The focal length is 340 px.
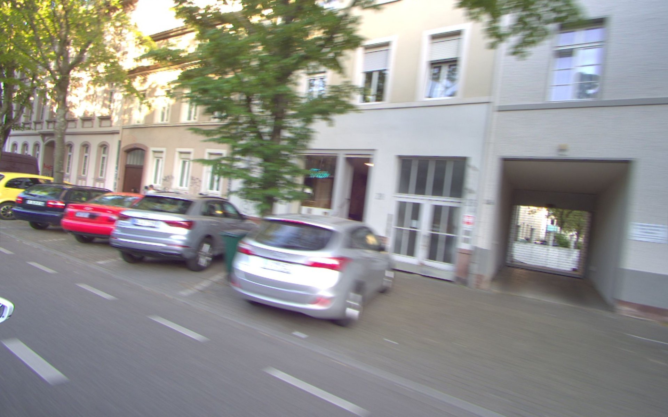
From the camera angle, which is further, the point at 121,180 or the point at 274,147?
the point at 121,180

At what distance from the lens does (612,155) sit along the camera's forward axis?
7.97 meters

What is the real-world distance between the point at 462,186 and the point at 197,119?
12.2m

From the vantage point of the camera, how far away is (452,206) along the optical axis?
999cm

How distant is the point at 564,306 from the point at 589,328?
1706mm

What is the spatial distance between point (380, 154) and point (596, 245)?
8502mm

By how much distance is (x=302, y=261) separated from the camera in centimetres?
443

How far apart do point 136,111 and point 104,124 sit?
3.08 meters

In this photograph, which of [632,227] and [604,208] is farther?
[604,208]

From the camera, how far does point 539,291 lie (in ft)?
32.3

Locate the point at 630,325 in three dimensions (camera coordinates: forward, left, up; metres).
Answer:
(6.93, -5.96, -2.10)

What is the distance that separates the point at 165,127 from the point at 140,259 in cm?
1156

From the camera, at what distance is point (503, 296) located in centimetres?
853

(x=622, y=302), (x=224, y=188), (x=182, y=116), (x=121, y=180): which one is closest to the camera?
(x=622, y=302)

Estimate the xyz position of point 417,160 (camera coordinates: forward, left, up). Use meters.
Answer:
(10.56, -2.52, 1.72)

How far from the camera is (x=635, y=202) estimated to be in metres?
7.72

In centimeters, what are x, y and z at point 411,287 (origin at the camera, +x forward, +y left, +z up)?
(833, -185, -164)

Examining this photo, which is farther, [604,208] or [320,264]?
[604,208]

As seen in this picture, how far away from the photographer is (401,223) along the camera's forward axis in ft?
39.6

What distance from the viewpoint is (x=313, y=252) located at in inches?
174

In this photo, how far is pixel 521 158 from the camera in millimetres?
9015

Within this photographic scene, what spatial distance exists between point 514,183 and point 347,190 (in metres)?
6.73

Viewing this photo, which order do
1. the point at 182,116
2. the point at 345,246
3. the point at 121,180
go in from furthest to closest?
the point at 121,180, the point at 182,116, the point at 345,246
